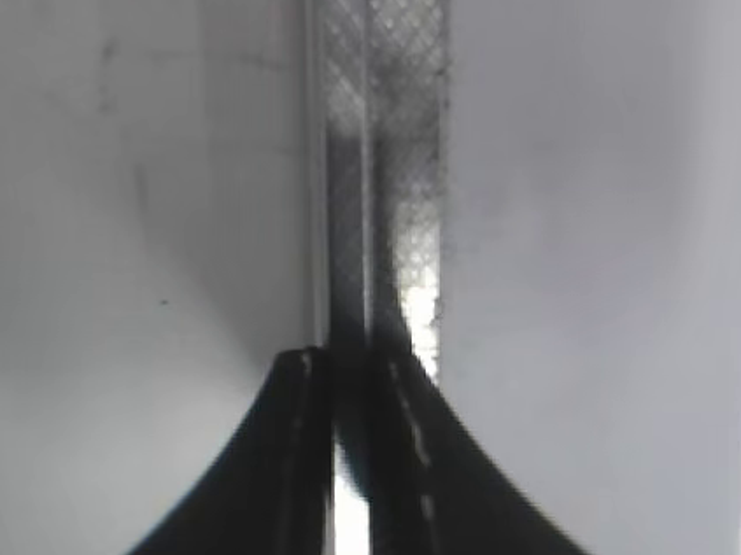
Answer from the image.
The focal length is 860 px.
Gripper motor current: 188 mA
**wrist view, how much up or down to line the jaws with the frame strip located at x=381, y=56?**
up by 5.0 centimetres

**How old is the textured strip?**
I can't tell its age from a photo.

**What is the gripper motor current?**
188 mA

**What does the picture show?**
Dark gripper jaws are in front of a shiny, textured grey strip running between two pale, smooth surfaces.

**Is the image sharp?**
No, it's blurry.

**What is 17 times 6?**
102

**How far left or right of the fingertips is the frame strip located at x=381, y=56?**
right by 0.6 centimetres

